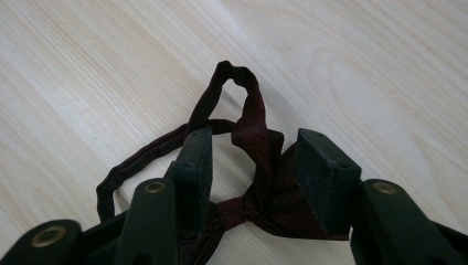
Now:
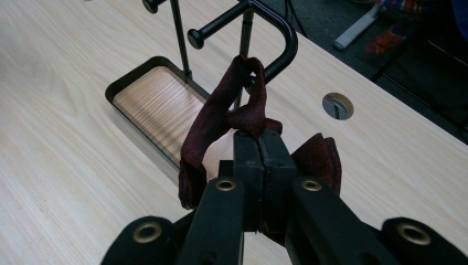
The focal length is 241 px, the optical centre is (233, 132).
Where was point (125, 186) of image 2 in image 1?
out of view
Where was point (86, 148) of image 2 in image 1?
out of view
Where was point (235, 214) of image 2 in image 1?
on the gripper
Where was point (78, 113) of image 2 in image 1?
out of view
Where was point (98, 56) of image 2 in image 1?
out of view
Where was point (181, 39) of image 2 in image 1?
out of view
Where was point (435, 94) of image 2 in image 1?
out of view
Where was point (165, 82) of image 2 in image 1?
out of view
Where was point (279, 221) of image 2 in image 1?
on the gripper
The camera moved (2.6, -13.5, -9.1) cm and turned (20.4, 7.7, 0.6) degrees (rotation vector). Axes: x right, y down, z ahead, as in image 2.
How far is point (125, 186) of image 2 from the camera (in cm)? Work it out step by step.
Same point in image 1: out of view, so can't triangulate
Depth ≈ 28.8 cm
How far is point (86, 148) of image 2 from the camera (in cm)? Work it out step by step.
Same point in image 1: out of view, so can't triangulate
Depth ≈ 30.4 cm
